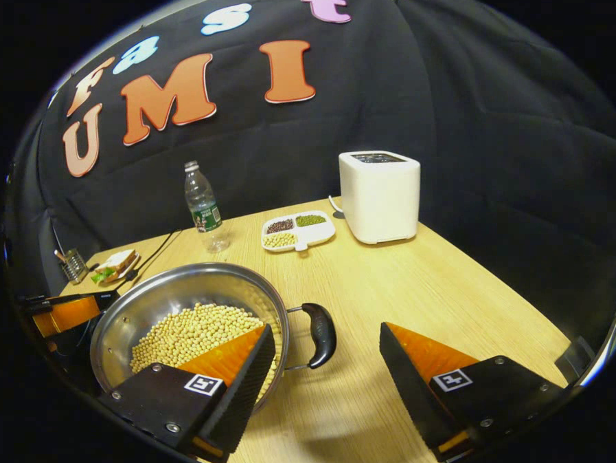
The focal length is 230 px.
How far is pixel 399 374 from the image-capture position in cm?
9.2

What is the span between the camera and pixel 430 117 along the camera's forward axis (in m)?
0.635

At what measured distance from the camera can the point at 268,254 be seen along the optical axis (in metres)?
0.414

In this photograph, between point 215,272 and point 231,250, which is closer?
point 215,272

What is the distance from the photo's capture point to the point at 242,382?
0.077 m

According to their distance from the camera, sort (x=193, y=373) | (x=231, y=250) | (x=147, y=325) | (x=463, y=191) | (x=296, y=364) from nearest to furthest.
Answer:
(x=193, y=373)
(x=296, y=364)
(x=147, y=325)
(x=231, y=250)
(x=463, y=191)

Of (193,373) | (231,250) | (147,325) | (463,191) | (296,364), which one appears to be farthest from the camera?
(463,191)

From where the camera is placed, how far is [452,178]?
2.032 ft

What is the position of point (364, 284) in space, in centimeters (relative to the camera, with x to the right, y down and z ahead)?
(7.8, 8.4, 29.1)

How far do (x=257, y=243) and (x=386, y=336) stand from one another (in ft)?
1.250

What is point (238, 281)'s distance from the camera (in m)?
0.245

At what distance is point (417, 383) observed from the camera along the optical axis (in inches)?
2.73

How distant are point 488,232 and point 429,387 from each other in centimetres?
67.8

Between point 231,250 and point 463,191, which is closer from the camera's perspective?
point 231,250

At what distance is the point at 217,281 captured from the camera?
0.863ft

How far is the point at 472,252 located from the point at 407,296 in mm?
529

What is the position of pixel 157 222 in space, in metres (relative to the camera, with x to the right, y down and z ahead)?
(-0.546, -0.038, 0.659)

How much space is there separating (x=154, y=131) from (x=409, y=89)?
0.900 metres

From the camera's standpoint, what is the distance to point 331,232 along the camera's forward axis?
1.366 ft

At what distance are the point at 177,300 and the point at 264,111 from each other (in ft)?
2.026

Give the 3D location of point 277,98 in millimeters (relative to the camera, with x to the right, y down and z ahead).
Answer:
(-104, -467, 560)

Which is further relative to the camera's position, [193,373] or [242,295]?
[242,295]

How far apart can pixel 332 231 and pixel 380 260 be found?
12.3 centimetres
